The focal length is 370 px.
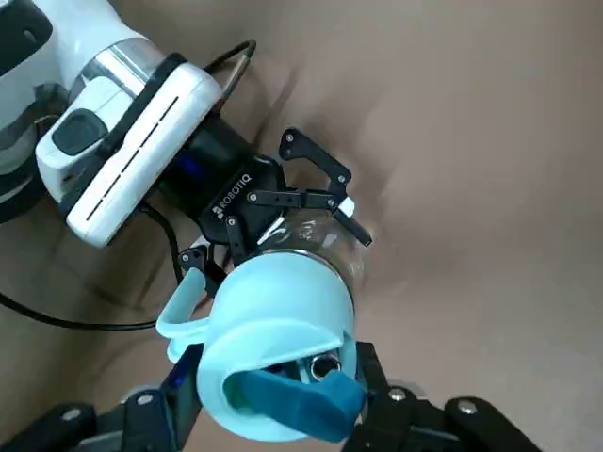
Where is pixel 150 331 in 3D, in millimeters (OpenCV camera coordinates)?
(-153, 105, 364)

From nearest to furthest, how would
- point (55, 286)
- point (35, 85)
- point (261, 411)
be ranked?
point (261, 411), point (35, 85), point (55, 286)

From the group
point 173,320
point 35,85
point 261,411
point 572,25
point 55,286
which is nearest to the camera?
point 261,411

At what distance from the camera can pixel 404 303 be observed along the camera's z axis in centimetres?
32.2

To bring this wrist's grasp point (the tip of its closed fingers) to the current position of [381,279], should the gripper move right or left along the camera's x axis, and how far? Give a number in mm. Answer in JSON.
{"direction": "right", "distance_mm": 78}

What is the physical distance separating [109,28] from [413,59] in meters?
0.23

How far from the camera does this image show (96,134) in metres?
0.22

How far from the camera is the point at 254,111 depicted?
0.32 meters

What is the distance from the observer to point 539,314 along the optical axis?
0.31 m

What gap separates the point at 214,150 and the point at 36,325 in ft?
1.00

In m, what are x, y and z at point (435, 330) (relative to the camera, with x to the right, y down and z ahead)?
(0.117, 0.091, 0.321)

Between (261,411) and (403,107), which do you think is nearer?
(261,411)

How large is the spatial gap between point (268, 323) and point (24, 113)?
9.01 inches

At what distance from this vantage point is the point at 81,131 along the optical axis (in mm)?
219

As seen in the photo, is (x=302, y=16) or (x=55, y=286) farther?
(x=55, y=286)

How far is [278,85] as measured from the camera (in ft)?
1.04

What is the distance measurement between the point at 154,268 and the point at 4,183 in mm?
139

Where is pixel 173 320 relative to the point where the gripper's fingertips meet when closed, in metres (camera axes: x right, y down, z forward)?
(-0.056, -0.008, 0.025)

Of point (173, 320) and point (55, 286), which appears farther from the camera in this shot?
point (55, 286)

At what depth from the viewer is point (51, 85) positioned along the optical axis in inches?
9.23

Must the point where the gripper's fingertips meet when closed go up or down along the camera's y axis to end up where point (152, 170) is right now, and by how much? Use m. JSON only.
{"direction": "up", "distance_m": 0.085}

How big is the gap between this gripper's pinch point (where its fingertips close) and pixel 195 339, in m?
0.04

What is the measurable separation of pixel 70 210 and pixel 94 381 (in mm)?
265

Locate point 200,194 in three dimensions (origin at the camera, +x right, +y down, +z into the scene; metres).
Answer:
(-0.075, -0.024, 0.266)

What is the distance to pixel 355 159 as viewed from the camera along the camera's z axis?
1.027 ft

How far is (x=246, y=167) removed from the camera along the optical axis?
267 mm

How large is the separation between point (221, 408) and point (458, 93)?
0.28 metres
